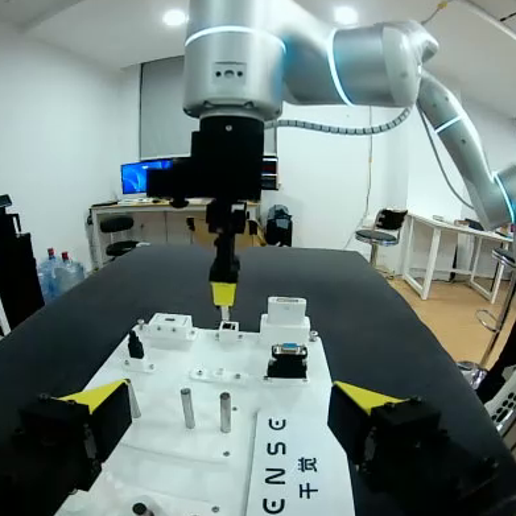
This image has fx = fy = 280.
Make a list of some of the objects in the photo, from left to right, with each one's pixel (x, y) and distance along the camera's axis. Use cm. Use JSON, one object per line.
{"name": "black stool", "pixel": [114, 225], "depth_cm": 213.6}
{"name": "computer monitor", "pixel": [133, 176], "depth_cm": 287.6}
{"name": "white desk", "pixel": [151, 207], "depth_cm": 240.7}
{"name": "metal peg", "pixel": [225, 397], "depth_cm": 19.0}
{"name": "black stool", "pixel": [388, 221], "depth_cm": 197.0}
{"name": "white desk", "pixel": [412, 219], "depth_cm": 247.1}

